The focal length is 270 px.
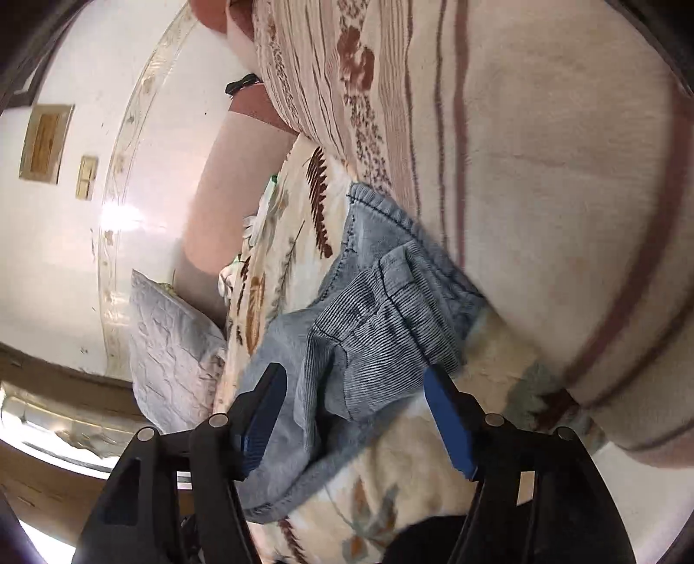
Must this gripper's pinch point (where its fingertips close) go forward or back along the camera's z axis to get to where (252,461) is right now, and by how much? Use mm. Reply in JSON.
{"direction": "back", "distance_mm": 60}

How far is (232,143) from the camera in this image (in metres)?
0.532

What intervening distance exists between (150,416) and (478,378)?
3.445 ft

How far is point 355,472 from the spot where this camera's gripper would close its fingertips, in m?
0.135

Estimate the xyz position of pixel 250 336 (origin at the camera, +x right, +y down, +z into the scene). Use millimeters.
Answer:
(-190, 80, 483)

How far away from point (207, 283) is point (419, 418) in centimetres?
71.0

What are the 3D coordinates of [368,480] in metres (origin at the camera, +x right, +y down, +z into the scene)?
(0.016, 0.153, 0.181)

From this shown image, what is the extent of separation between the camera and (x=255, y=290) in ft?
1.647

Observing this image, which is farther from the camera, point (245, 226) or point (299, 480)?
point (245, 226)

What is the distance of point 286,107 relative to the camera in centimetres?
34.6

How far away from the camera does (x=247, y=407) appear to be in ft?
0.268

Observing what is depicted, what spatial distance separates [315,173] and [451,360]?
1.118 feet

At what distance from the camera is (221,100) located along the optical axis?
0.602 meters

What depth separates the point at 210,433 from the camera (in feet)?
0.215

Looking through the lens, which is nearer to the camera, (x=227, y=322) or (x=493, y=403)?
(x=493, y=403)

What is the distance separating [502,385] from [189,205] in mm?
999

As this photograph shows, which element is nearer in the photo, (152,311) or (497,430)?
(497,430)

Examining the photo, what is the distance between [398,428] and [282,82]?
1.502ft

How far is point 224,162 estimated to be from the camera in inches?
21.82

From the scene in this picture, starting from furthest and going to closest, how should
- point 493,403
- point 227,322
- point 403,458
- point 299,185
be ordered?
point 227,322
point 299,185
point 403,458
point 493,403

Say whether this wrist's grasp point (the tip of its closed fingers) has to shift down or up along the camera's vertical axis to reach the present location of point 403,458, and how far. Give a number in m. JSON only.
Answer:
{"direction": "down", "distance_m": 0.081}

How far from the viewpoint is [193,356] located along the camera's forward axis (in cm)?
57.0

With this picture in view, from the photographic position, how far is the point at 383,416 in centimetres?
18.3

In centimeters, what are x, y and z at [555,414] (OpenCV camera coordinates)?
(9.9, 5.8, 8.8)

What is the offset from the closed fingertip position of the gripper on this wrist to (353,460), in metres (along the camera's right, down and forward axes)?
(0.002, 0.107, 0.068)

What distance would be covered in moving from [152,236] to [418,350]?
1.037 m

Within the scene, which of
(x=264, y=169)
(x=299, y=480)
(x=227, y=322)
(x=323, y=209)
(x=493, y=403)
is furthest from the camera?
(x=227, y=322)
